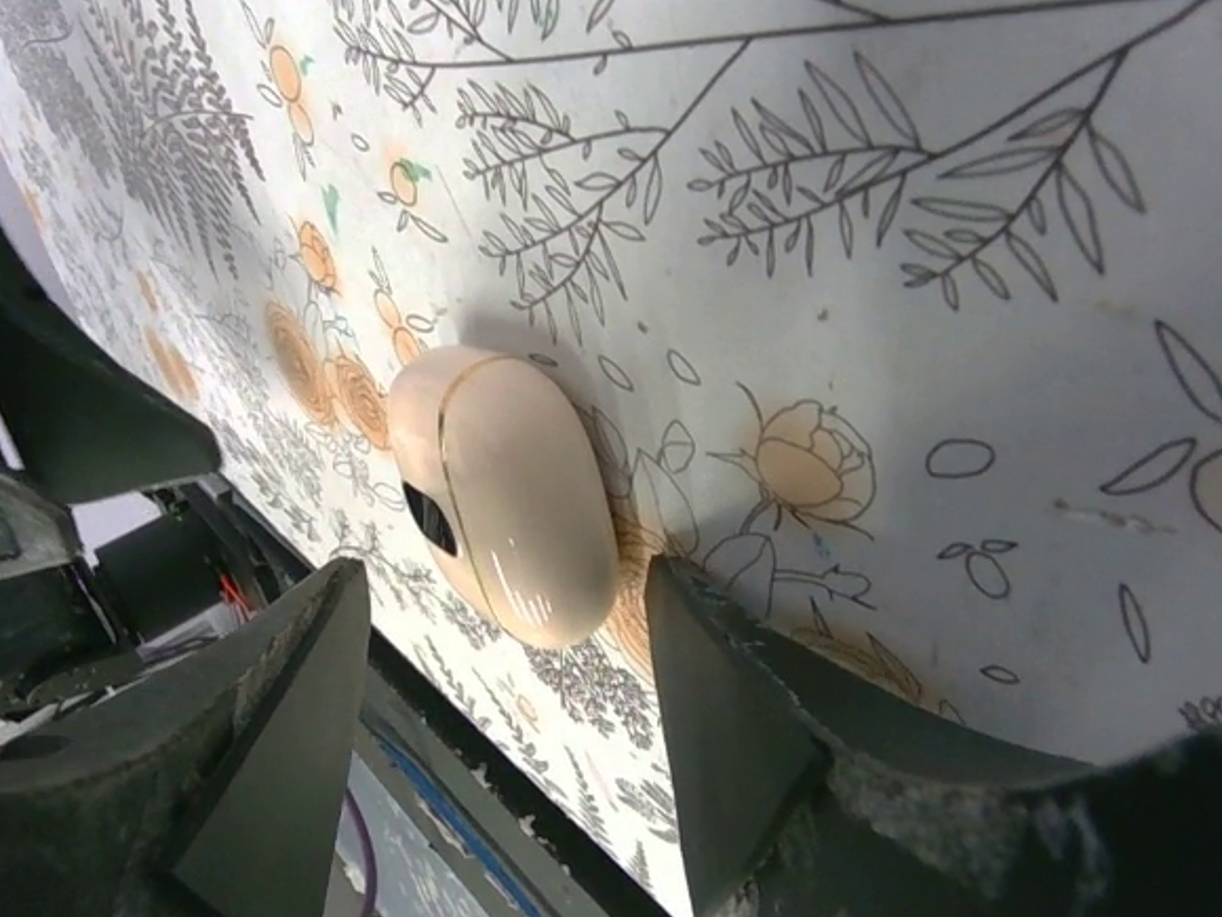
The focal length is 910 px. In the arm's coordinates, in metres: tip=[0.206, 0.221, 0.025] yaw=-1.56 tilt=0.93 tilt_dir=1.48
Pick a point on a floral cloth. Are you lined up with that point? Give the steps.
Floral cloth: pixel (915, 216)
Going straight down, the gripper lands at: (507, 569)
Offset right in the image ~ 0.036 m
Offset up in the image ~ 0.075 m
Image right, in the arm's axes = (cos(yaw), sin(yaw)) = (cos(-1.56), sin(-1.56)) = (0.011, -1.000)
Image up, in the arm's axes = (-sin(yaw), cos(yaw)) = (1.000, 0.011)
Move = offset right * image right + offset up * image up = 0.036 * (0.011, -1.000) + 0.075 * (1.000, 0.011) = (0.075, -0.035) m
Target = tip + move = (0.206, 0.221) + (0.075, -0.035) = (0.281, 0.186) m
Distance to move = sqrt(0.075**2 + (-0.035)**2) = 0.083 m
Lined up (within 0.02 m)? 0.083 >= 0.02, so no
